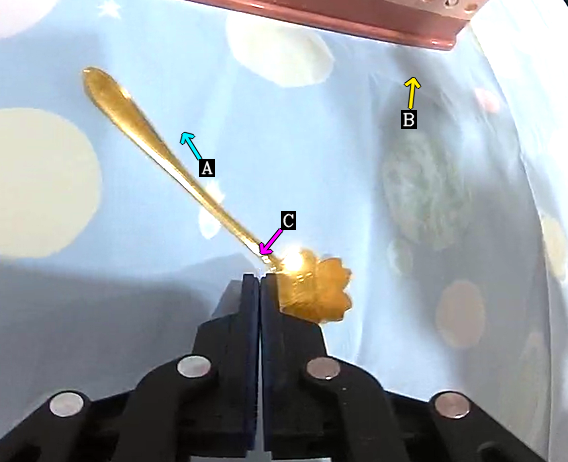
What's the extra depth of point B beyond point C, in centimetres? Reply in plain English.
Point B is 5.5 centimetres farther back.
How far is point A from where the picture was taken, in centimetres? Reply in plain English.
Looks like 13.9 centimetres.
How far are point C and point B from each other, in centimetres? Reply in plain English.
My estimate is 12.4 centimetres.
